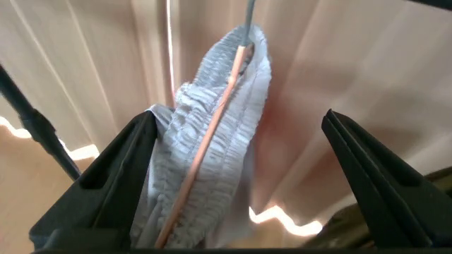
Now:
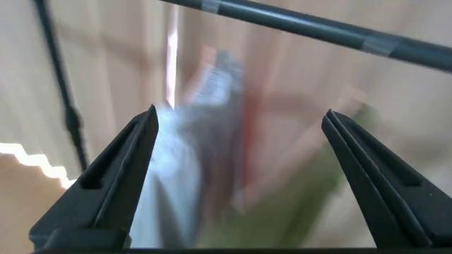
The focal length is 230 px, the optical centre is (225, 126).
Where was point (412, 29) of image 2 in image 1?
out of view
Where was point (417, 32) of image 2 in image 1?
out of view
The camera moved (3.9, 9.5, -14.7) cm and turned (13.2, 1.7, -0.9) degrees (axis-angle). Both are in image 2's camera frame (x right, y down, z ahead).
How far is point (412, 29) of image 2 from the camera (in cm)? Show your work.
In image 1: out of view, so can't triangulate
Estimated depth ≈ 42.9 cm
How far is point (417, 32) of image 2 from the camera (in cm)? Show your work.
In image 1: out of view, so can't triangulate
Estimated depth ≈ 42.9 cm
